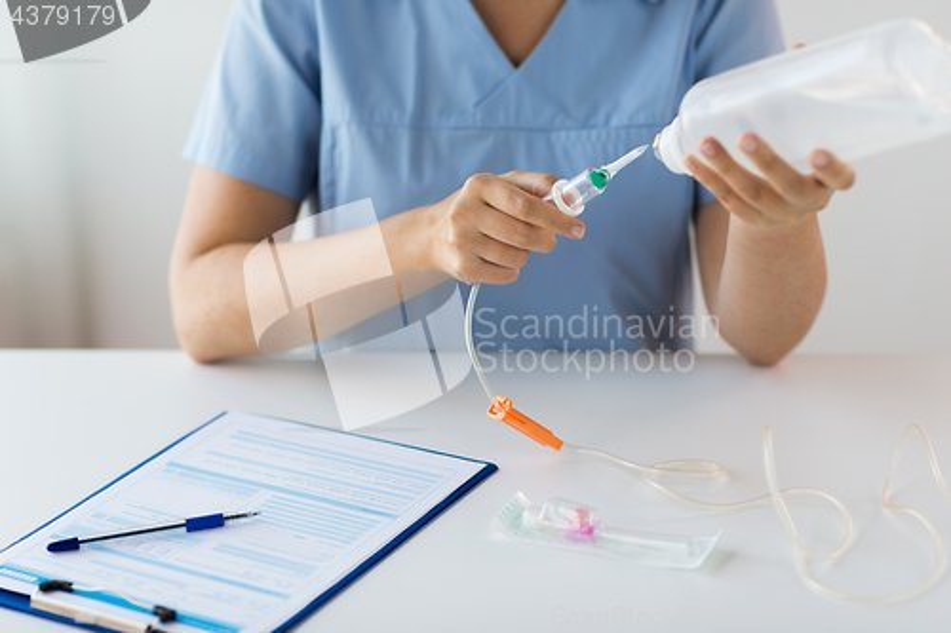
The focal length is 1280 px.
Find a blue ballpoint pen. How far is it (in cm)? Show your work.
Position in the image: (153, 529)
Edge pixels: (46, 546), (259, 512)
Size in the image = sqrt((259 - 46)^2 + (546 - 512)^2) = 216 px
Physical size ≈ 14.0 cm
Distance from the camera = focal length * physical size / size in the image = 1280 * 14.0 / 216 = 83.0 cm
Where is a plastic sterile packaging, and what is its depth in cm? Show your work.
Position in the image: (596, 535)
Edge pixels: (499, 514), (706, 557)
Size in the image = sqrt((706 - 499)^2 + (557 - 514)^2) = 211 px
Physical size ≈ 13.7 cm
Distance from the camera = focal length * physical size / size in the image = 1280 * 13.7 / 211 = 83.1 cm
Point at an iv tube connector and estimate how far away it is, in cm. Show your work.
Position in the image: (524, 422)
Edge pixels: (493, 403), (560, 447)
Size in the image = sqrt((560 - 493)^2 + (447 - 403)^2) = 80 px
Physical size ≈ 5.9 cm
Distance from the camera = focal length * physical size / size in the image = 1280 * 5.9 / 80 = 94.4 cm
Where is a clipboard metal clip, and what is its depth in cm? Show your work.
Position in the image: (96, 616)
Edge pixels: (31, 595), (172, 620)
Size in the image = sqrt((172 - 31)^2 + (620 - 595)^2) = 143 px
Physical size ≈ 8.4 cm
Distance from the camera = focal length * physical size / size in the image = 1280 * 8.4 / 143 = 75.2 cm
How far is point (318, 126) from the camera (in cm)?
120.6
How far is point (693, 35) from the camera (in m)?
1.177
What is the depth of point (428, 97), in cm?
117.6
